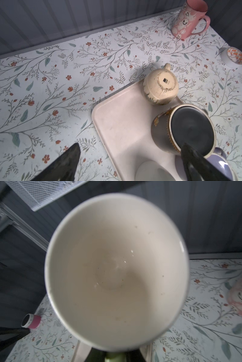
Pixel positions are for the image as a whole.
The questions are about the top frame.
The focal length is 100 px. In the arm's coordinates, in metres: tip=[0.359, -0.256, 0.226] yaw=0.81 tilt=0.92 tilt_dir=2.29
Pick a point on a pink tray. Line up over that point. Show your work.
Pink tray: at (118, 125)
Where the gripper would land: (121, 144)
Error right in the image ~ -0.009 m
Error up in the image ~ 0.045 m
Image right, in the arm's axes = (cos(yaw), sin(yaw)) = (cos(0.81), sin(0.81)) = (0.689, 0.724)
Image up, in the arm's axes = (-sin(yaw), cos(yaw)) = (-0.724, 0.689)
Move = error right * image right + error up * image up = -0.009 * (0.689, 0.724) + 0.045 * (-0.724, 0.689) = (-0.039, 0.024) m
Target = tip + move = (0.359, -0.256) + (-0.039, 0.024) = (0.320, -0.232) m
Distance to move = sqrt((-0.039)**2 + 0.024**2) = 0.046 m
Lined up to begin with (within 0.02 m)? 0.046 >= 0.02, so no
